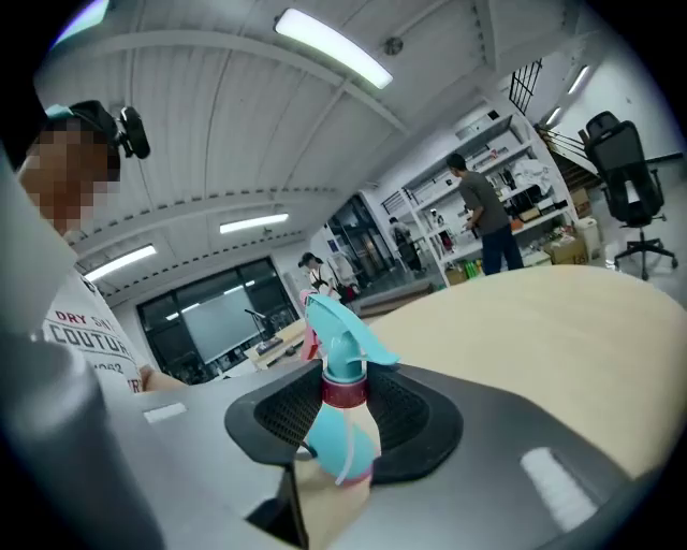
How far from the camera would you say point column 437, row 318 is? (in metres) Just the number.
0.50
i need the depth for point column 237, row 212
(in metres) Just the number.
2.41
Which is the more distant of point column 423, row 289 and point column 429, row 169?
point column 423, row 289
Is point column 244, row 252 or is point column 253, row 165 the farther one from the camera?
point column 244, row 252
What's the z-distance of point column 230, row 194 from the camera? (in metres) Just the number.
1.96
